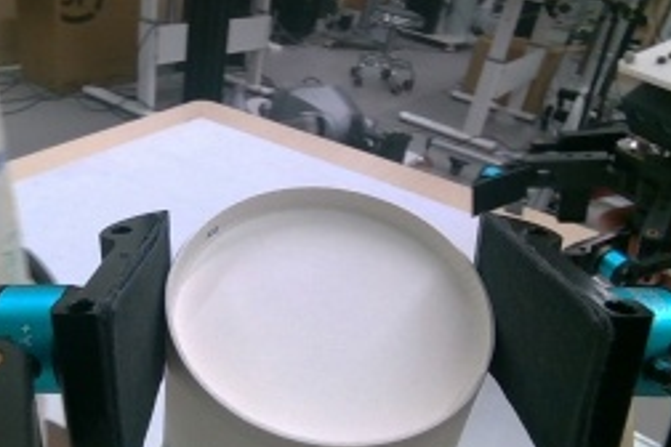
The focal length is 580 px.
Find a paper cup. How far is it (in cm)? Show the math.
Position in the image: (328, 309)
Endpoints: (170, 373), (475, 392)
Apparent size = √((475 - 170)² + (392 - 373)²) = 306 px
True size ≈ 4.4 cm
Distance = focal length · true size / apparent size = 580 · 4.4 / 306 = 8.3 cm
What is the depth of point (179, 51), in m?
2.378
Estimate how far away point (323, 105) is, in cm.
211.2
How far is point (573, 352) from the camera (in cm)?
7.5
